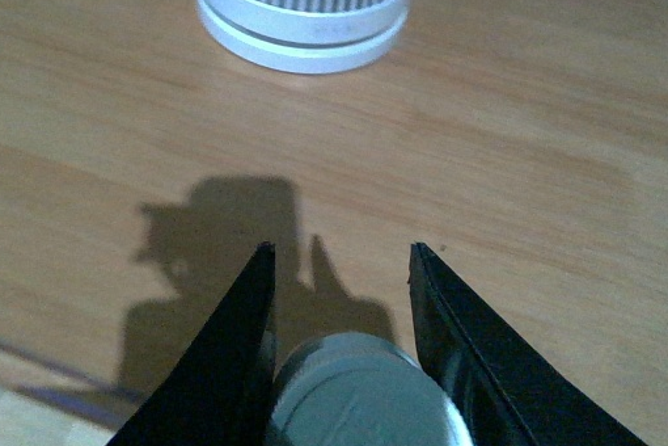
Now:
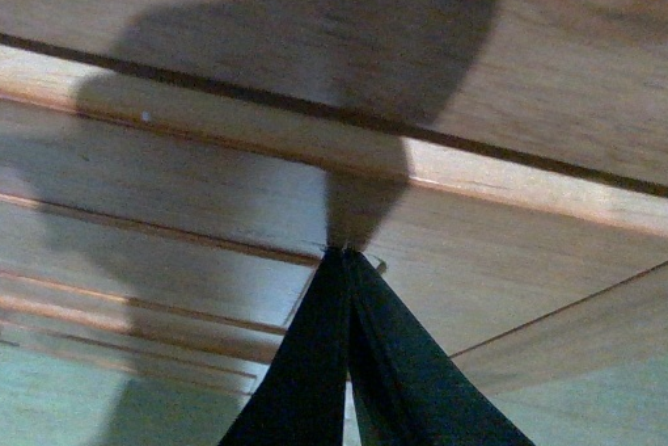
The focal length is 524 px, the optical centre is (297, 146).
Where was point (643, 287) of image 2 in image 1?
out of view
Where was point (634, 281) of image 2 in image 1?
out of view
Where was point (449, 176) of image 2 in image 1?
out of view
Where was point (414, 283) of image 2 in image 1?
out of view
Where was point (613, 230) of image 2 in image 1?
out of view
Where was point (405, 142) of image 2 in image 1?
out of view
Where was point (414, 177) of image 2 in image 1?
out of view
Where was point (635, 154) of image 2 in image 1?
out of view
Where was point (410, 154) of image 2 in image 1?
out of view
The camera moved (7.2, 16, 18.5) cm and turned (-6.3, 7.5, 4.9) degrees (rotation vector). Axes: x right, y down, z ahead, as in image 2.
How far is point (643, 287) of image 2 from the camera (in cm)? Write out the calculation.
Same point in image 1: out of view, so can't triangulate
Depth ≈ 8.4 cm
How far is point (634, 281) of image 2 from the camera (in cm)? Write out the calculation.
Same point in image 1: out of view, so can't triangulate
Depth ≈ 8.2 cm
